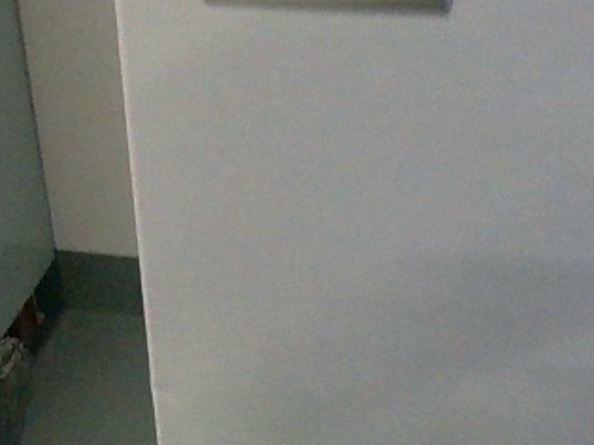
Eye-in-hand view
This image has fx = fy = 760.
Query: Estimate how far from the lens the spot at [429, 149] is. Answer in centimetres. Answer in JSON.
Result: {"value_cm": 24.2}
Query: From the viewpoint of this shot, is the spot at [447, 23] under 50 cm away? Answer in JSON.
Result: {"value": true}
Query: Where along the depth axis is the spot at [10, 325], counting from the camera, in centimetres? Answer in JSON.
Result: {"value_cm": 94.1}
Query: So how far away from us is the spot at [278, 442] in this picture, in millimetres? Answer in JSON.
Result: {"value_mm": 318}
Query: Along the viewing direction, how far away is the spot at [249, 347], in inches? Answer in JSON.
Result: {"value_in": 11.6}
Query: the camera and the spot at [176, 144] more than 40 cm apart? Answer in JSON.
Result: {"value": false}
